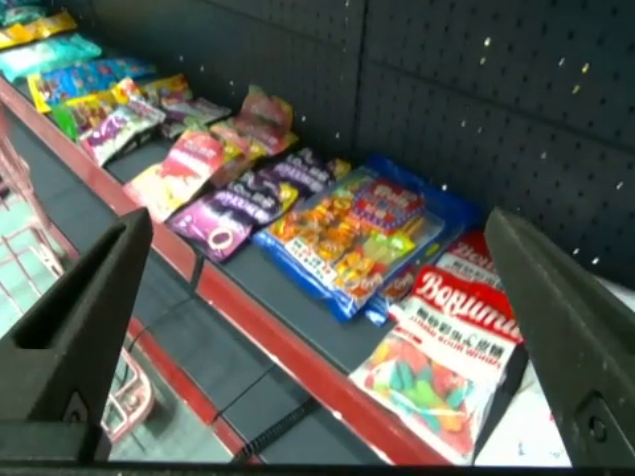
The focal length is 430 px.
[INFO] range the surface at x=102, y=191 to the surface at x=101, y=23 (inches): 23.9
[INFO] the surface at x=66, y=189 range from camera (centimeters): 123.9
